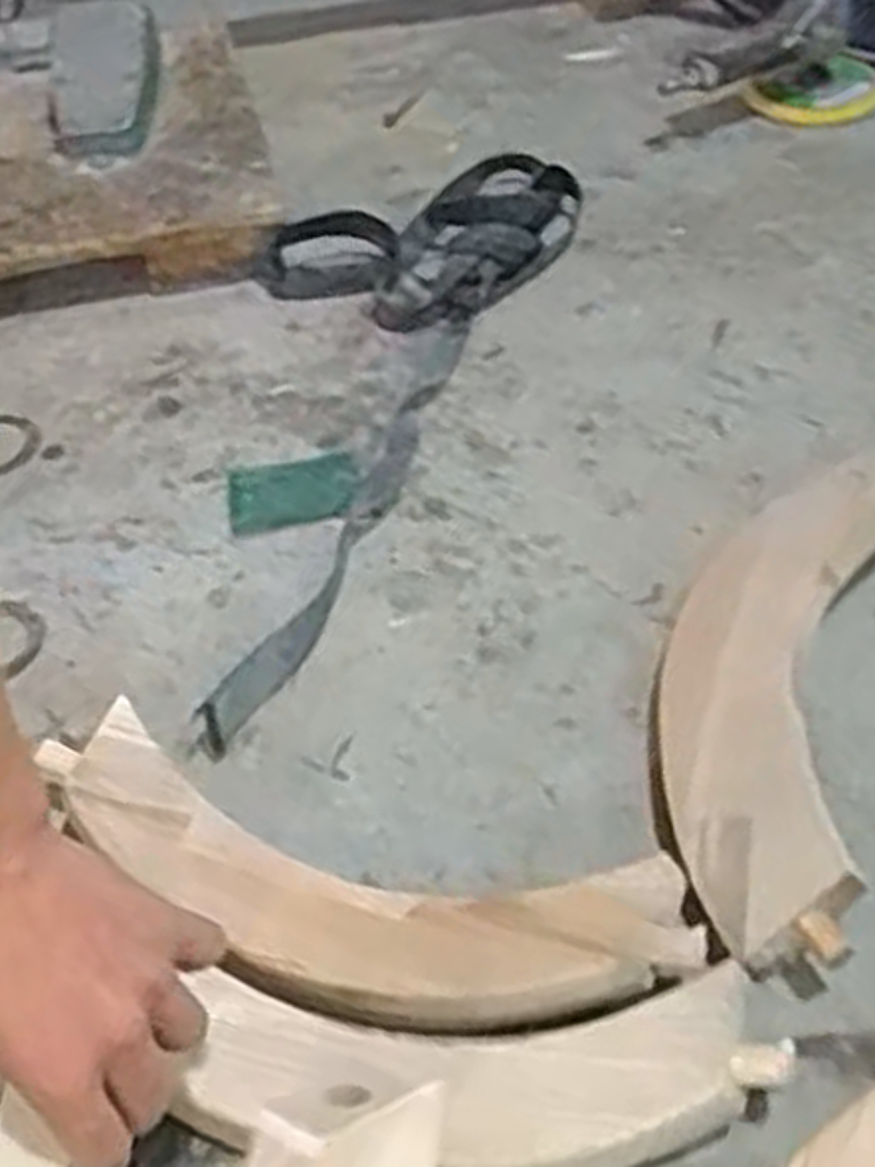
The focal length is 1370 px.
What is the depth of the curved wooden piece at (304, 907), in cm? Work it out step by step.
Edges: (38, 768), (708, 966)
Physical size ≈ 32.3 cm
Apparent size = √((708 - 38)² + (966 - 768)²) = 699 px
Depth = focal length · physical size / apparent size = 1370 · 32.3 / 699 = 63.3 cm
